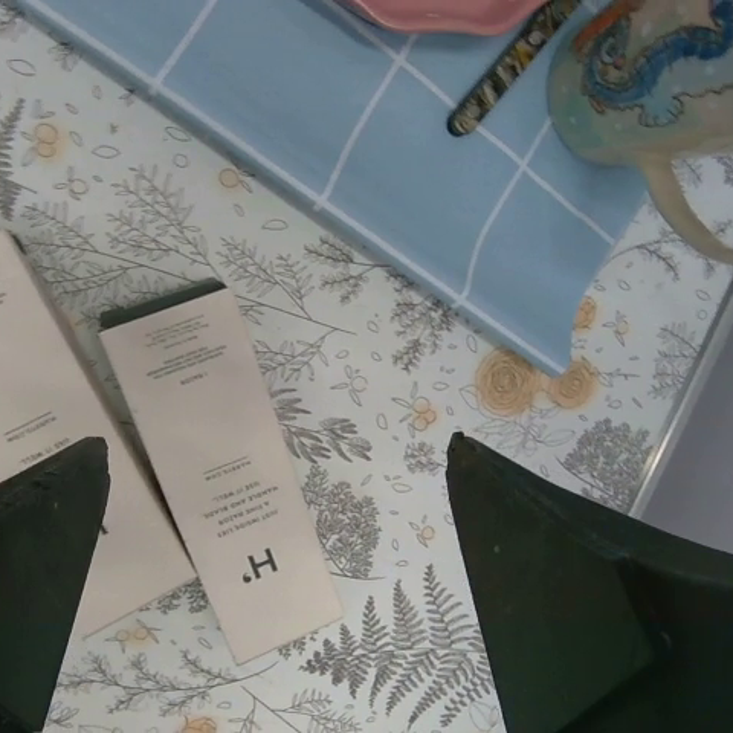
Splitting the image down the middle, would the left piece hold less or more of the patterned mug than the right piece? less
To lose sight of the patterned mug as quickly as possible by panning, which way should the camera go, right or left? left
